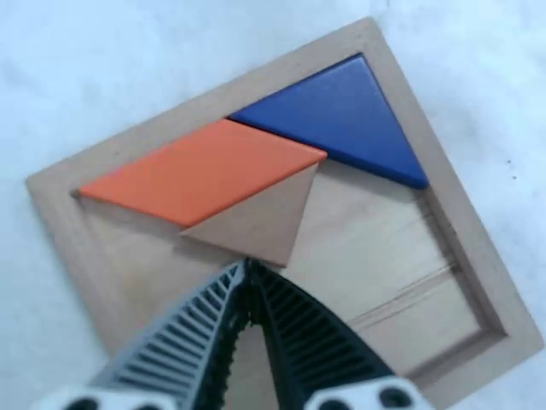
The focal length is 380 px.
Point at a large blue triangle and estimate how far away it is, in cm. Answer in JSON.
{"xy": [336, 111], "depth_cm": 12.1}
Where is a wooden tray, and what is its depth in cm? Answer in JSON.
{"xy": [403, 260], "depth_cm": 12.7}
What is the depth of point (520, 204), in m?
0.135
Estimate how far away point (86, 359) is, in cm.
11.7
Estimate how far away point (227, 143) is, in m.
0.117
